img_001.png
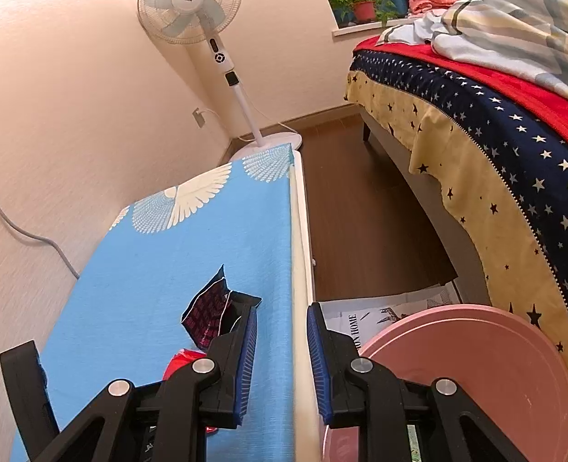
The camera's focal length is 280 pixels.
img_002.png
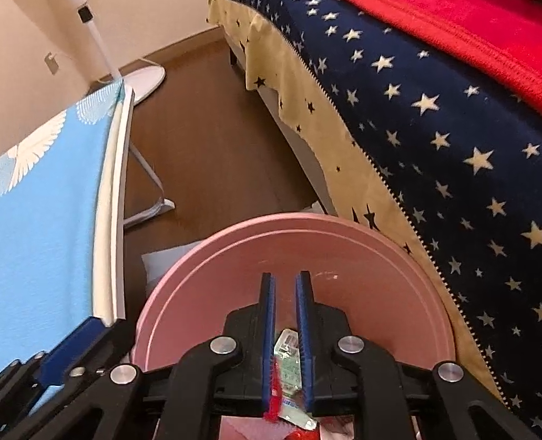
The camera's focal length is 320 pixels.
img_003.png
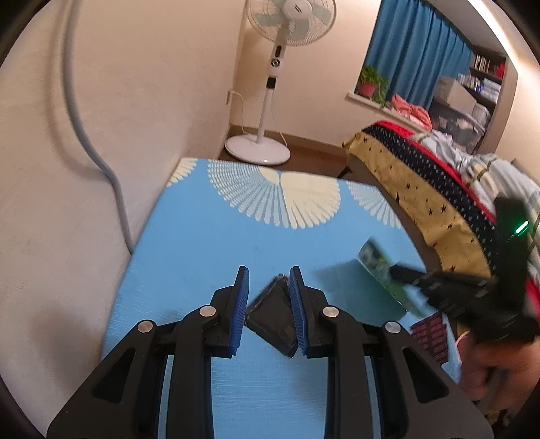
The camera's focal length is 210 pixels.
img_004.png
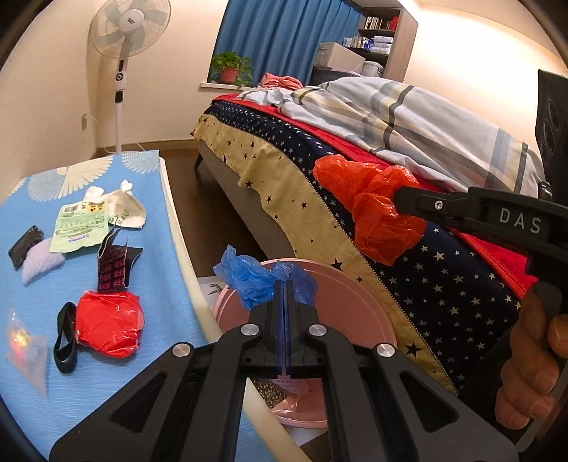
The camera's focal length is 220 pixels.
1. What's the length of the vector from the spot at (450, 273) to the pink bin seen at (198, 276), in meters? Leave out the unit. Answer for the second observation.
0.212
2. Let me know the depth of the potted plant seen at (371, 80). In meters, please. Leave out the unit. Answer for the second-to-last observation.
1.206
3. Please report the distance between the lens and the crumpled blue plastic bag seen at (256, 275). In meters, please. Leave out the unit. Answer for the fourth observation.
0.137
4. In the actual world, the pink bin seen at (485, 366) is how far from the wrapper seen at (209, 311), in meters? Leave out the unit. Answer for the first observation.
0.305
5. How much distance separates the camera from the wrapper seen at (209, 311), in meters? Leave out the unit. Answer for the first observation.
0.250
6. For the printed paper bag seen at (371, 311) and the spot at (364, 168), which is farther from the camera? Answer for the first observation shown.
spot at (364, 168)
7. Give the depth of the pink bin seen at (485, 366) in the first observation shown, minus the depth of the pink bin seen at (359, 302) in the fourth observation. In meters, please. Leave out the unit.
-0.101
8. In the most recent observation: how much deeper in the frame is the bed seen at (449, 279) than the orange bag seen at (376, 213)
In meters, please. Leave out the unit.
0.071
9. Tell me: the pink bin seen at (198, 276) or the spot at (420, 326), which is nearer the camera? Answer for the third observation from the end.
spot at (420, 326)
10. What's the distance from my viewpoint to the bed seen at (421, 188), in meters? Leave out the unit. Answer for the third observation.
0.554
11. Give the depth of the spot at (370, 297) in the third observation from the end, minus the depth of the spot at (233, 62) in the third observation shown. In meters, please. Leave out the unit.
-0.501
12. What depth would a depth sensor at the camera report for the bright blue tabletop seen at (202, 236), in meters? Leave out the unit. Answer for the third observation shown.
0.262
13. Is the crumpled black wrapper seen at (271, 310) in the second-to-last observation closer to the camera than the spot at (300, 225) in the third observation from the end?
Yes
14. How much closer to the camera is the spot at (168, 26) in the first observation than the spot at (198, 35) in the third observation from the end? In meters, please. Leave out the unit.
0.473
